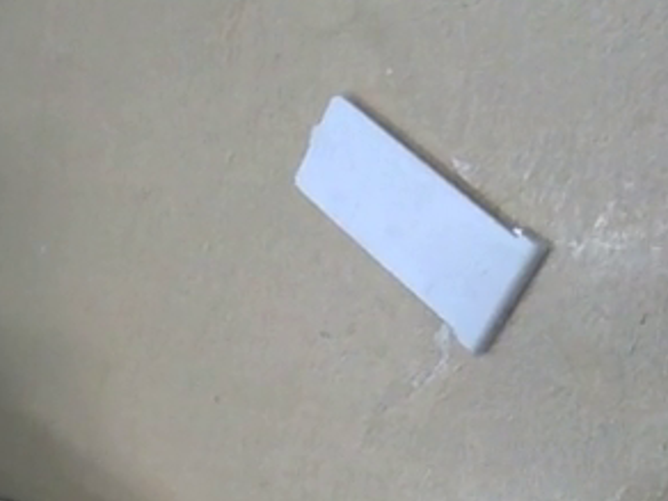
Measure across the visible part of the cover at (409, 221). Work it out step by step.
Physical size ≈ 2.4 cm
Endpoints: (378, 265), (443, 176)
Size in the image = sqrt((443 - 378)^2 + (265 - 176)^2) = 110 px
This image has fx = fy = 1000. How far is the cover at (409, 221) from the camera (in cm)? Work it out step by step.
Depth = focal length * physical size / size in the image = 1000 * 2.4 / 110 = 21.8 cm
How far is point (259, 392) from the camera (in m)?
0.247
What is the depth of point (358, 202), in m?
0.218
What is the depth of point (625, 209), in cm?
18.3
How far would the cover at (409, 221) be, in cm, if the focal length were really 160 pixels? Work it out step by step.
Depth = focal length * physical size / size in the image = 160 * 2.4 / 110 = 3.5 cm
